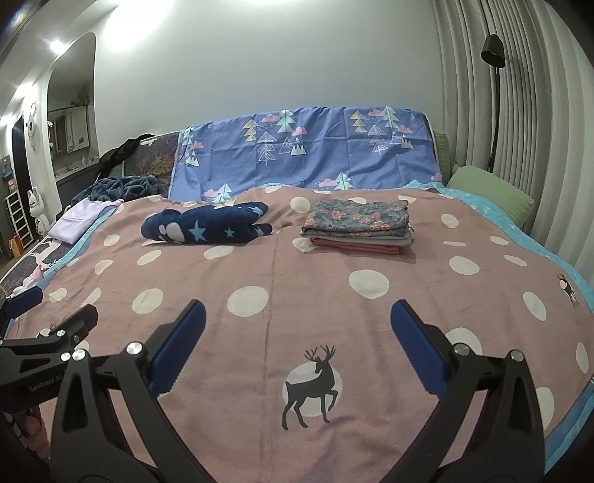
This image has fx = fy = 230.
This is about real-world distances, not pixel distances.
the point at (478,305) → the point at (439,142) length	1243 mm.
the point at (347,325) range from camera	296 mm.
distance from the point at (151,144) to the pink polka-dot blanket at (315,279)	1424 mm.
